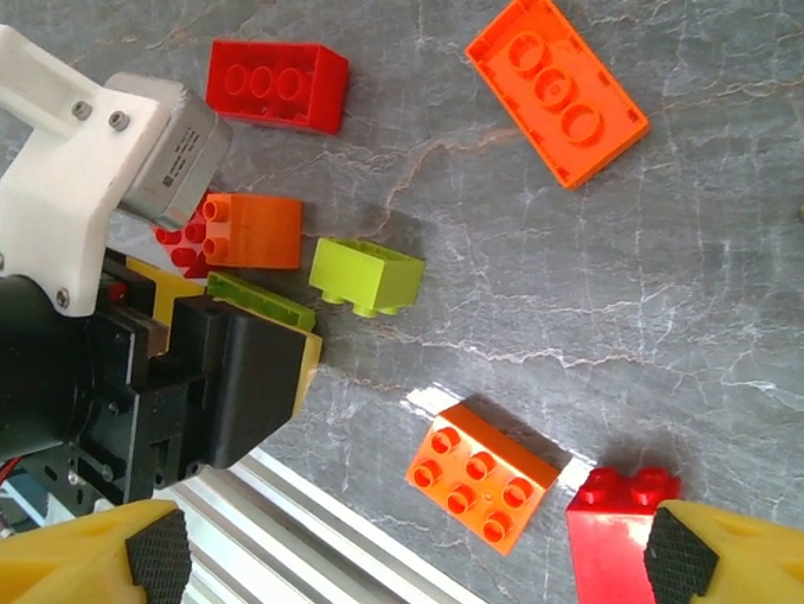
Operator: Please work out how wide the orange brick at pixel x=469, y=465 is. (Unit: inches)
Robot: To grasp the orange brick at pixel x=469, y=465, the gripper must open about 1.8 in.
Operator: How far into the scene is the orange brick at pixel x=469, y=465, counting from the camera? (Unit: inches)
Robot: The camera is separated from the orange brick at pixel x=469, y=465 by 7.8 in.
